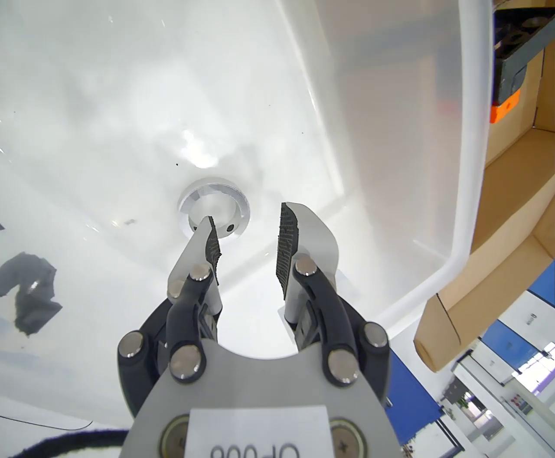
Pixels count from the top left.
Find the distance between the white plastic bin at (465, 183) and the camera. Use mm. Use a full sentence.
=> The white plastic bin at (465, 183) has a depth from the camera of 87 mm.
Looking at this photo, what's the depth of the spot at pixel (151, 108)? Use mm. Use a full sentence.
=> The spot at pixel (151, 108) appears at a camera distance of 117 mm.
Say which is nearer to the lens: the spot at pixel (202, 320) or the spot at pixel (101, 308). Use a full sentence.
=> From the camera's viewpoint, the closer of the spot at pixel (202, 320) and the spot at pixel (101, 308) is the spot at pixel (202, 320).
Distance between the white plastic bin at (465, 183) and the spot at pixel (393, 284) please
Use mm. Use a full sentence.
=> The distance of the white plastic bin at (465, 183) from the spot at pixel (393, 284) is about 79 mm.
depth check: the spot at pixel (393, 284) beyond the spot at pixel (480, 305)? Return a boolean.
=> False
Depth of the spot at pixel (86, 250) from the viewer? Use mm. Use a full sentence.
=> The scene depth at the spot at pixel (86, 250) is 143 mm.
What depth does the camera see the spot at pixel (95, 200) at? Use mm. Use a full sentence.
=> The distance from the camera to the spot at pixel (95, 200) comes out to 131 mm.
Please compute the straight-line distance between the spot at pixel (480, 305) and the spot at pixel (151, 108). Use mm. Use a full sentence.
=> The segment joining the spot at pixel (480, 305) and the spot at pixel (151, 108) has a length of 528 mm.
